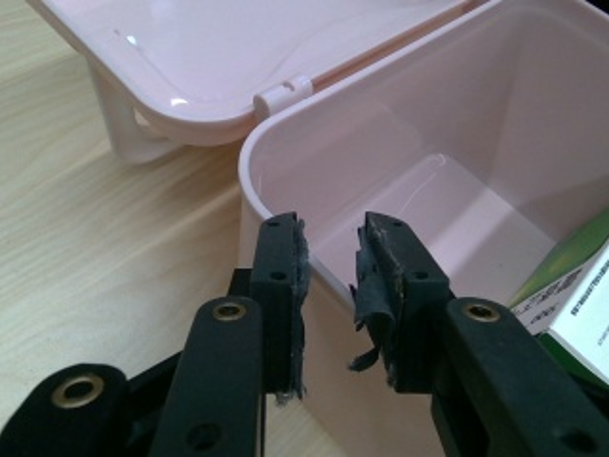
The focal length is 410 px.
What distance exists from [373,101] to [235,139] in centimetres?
6.2

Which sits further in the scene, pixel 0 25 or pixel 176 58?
pixel 0 25

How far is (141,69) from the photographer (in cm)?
16.4

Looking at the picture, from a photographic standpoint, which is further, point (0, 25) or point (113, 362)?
point (0, 25)

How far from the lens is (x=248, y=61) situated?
19.6 cm

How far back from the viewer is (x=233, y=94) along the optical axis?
0.589 feet

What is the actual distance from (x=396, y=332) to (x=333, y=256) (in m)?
0.177

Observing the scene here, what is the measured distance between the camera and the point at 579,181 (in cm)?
25.6

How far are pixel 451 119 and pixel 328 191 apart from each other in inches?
4.47

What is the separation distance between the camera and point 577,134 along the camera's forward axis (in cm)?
24.2

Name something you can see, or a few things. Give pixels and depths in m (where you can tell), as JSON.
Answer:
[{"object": "wall", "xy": [275, 160]}, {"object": "hinge", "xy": [282, 92], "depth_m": 0.125}]

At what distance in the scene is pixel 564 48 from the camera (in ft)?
0.733

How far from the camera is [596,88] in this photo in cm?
22.3

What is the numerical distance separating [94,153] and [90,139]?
12mm

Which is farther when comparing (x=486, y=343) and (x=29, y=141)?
(x=29, y=141)

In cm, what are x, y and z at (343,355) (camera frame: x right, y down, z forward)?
(1.0, 3.3, 10.9)

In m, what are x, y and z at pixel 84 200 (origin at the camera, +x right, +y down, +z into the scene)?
(-0.132, -0.017, 0.243)

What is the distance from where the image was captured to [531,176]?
277 millimetres
